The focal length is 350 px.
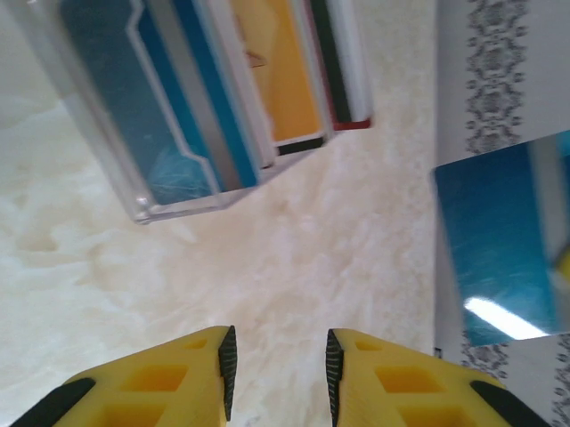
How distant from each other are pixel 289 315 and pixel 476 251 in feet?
0.525

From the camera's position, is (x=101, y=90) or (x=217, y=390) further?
(x=101, y=90)

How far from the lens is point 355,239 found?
0.348m

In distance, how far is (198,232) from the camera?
19.8cm

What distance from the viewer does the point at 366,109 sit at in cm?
16.6

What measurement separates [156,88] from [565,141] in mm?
155

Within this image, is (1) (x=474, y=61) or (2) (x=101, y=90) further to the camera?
(1) (x=474, y=61)

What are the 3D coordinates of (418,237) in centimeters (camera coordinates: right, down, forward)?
(19.9, 2.9, 50.0)

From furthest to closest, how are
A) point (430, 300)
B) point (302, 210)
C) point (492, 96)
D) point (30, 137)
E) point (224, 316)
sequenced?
point (430, 300), point (492, 96), point (302, 210), point (224, 316), point (30, 137)

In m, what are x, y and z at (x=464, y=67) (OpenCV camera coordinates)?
(0.278, -0.224, 0.520)

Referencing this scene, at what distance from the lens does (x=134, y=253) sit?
0.169 meters

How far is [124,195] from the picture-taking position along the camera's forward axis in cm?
16.2

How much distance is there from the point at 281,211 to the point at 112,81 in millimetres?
144

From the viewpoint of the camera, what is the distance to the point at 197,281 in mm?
200

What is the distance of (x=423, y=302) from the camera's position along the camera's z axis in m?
0.544

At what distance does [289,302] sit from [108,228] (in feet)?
0.506

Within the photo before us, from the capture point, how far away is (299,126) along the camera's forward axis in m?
0.163
